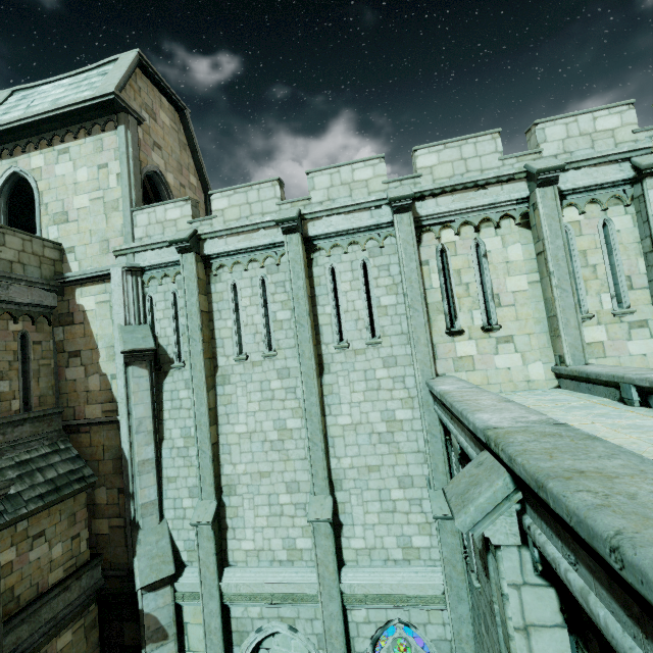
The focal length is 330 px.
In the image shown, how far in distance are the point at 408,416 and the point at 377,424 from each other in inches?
35.8

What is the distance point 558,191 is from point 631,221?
2.01 meters

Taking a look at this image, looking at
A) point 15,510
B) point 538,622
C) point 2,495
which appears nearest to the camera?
point 538,622

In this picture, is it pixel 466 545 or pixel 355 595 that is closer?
pixel 466 545

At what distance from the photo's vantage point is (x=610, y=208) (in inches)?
341

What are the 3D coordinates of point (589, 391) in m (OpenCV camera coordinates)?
(5.84, 1.44, 7.25)

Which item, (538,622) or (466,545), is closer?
(538,622)

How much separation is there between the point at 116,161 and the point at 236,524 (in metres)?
12.5

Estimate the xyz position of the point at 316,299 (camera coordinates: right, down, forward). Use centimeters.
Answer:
(-29, -82, 991)

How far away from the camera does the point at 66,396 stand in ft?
36.3

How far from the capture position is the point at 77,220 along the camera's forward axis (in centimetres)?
1141

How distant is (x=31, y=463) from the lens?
9.30 meters

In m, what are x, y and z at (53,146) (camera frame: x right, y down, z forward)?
(-9.87, -6.51, 11.80)

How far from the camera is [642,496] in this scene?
1.82m

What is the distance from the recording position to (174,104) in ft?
48.3

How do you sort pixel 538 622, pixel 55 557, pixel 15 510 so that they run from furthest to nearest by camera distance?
pixel 55 557 > pixel 15 510 > pixel 538 622

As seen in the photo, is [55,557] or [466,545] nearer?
[466,545]

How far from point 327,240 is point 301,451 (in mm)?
6315

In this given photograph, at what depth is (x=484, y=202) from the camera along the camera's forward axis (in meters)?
8.97

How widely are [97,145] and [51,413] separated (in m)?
9.25

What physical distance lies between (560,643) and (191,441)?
966 cm

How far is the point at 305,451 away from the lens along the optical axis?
9500 mm

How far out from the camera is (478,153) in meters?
9.11
